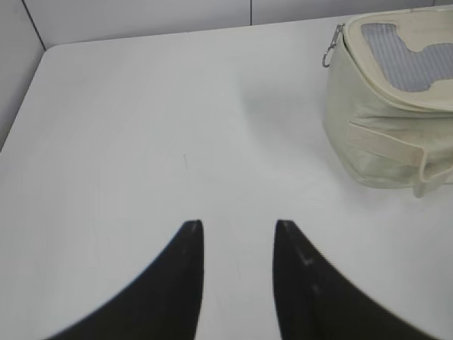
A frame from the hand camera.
Question for the scene: gripper goes 150 millimetres ahead in its facing direction — is the bag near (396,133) still beyond it?
=> yes
left or right for the bag
Reply in plain English.
=> The bag? right.
